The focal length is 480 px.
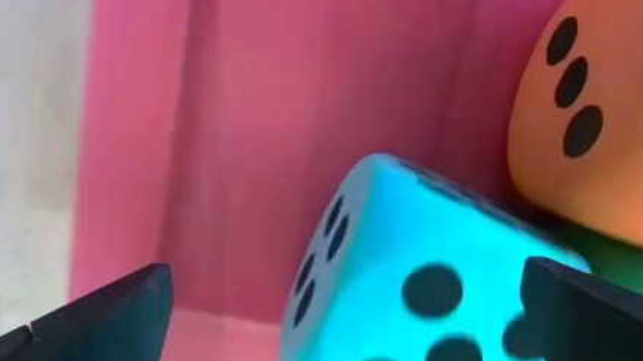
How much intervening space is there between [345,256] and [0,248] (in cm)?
16.6

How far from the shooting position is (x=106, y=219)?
0.686 ft

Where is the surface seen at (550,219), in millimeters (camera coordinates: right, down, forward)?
(88, 15, 188)

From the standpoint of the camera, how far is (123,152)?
204 mm

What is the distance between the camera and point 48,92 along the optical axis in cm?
19.9

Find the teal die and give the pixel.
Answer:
[426,335]

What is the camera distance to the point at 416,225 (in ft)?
0.43

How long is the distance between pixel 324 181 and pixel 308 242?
0.03 m

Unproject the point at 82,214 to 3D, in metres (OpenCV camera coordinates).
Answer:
(-0.104, 0.015, 0.208)

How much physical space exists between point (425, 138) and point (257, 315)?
108 millimetres

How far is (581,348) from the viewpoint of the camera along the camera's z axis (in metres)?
0.09

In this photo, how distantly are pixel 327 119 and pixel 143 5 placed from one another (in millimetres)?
86

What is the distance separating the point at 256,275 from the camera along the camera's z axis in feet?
0.71

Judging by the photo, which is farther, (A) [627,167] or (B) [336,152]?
(B) [336,152]

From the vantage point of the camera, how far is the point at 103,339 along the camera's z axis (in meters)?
0.07

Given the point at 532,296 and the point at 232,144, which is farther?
the point at 232,144

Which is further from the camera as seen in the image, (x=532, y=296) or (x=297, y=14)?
(x=297, y=14)

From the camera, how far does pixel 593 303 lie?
8.4 centimetres
